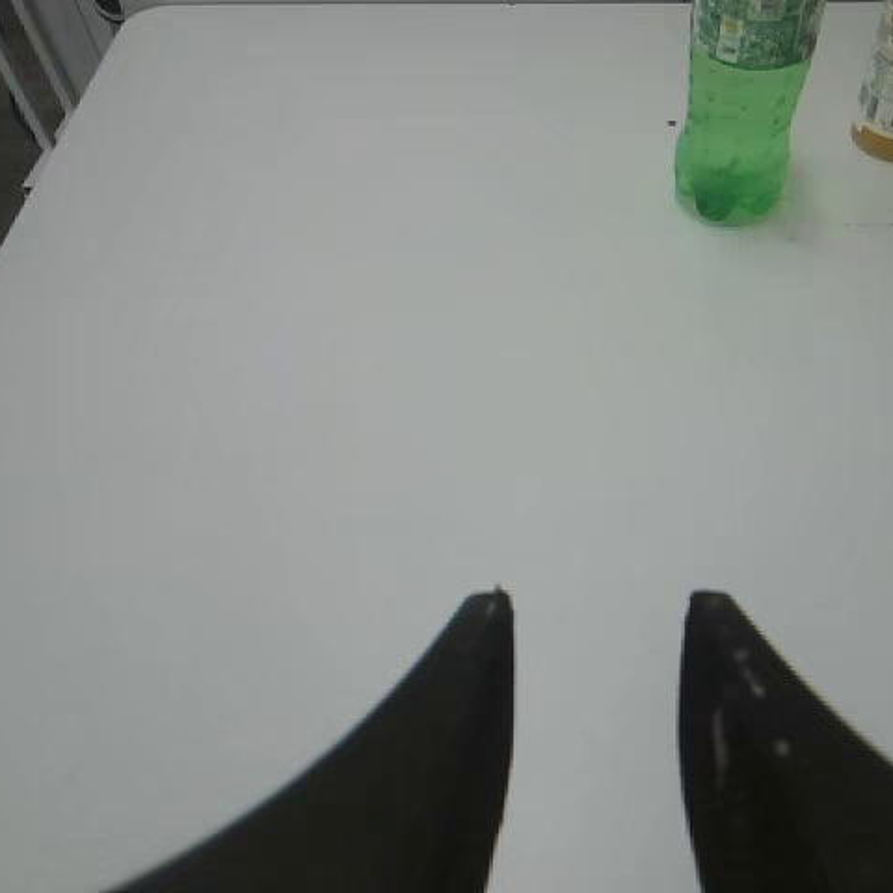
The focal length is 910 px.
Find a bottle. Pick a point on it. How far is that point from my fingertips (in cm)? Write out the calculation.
Where the fingertips would meet: pixel (597, 667), depth ~ 12.0 cm
Bottle: pixel (750, 45), depth ~ 38.3 cm
Forward = object depth - fingertip depth = 38.3 - 12.0 = 26.3 cm
Right of the fingertips ~ 6.9 cm
Down from the fingertips ~ -18.9 cm
Straight-line distance = sqrt(forward**2 + right**2 + down**2) = sqrt(26.3**2 + 6.9**2 + (-18.9)**2) = 33.1 cm
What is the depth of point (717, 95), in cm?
40.8
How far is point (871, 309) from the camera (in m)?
0.429
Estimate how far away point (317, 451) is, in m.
0.360
